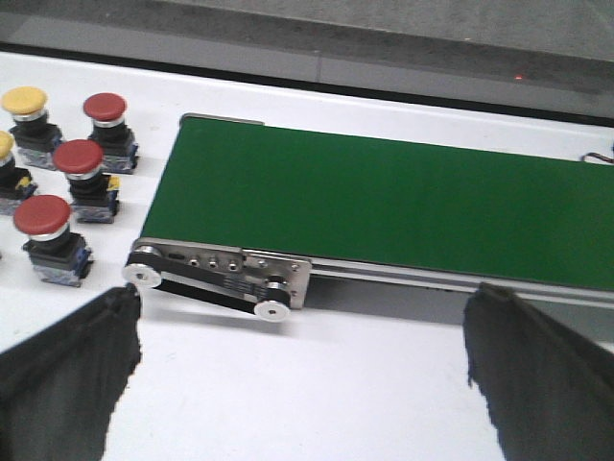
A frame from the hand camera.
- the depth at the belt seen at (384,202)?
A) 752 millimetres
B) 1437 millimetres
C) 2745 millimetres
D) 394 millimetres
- D) 394 millimetres
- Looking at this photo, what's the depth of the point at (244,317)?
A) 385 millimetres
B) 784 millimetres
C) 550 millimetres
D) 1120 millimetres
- A) 385 millimetres
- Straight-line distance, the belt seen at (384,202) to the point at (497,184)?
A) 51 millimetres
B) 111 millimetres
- B) 111 millimetres
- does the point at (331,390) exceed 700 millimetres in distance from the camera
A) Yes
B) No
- B) No
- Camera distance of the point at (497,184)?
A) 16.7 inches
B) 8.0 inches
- A) 16.7 inches
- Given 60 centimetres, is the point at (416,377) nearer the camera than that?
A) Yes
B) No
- A) Yes
